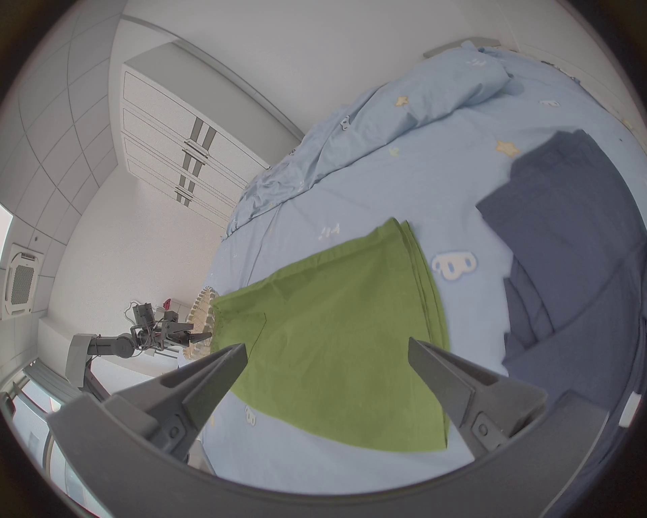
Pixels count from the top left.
<question>From this vantage point, how far off is the spot at pixel (339, 99) (cm)? Number only.</question>
<answer>102</answer>
<question>Compute the depth of the spot at pixel (275, 268) in camera coordinates. Measure in cm. Number only.</question>
<answer>42</answer>
<question>the depth at the spot at pixel (242, 134) (cm)? Number only.</question>
<answer>101</answer>
